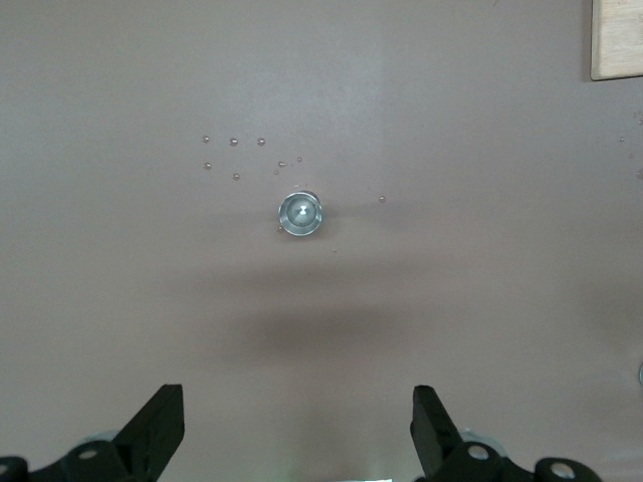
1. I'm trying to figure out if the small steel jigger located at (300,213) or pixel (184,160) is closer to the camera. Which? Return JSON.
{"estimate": "small steel jigger located at (300,213)"}
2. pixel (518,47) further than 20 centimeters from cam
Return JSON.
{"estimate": true}
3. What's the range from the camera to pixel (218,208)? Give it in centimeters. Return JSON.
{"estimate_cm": 53.9}
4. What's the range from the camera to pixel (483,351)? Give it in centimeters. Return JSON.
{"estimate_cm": 58.8}
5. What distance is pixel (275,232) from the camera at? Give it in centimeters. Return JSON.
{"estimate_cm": 54.7}
